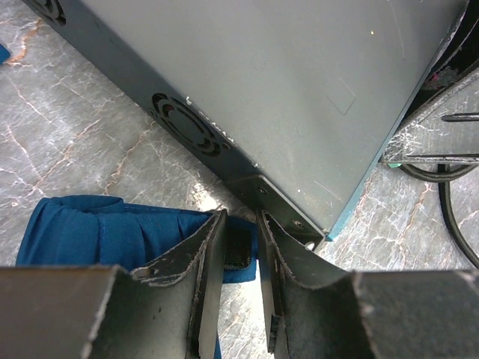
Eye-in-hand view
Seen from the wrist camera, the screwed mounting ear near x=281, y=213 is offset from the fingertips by 0.019 m to the right.
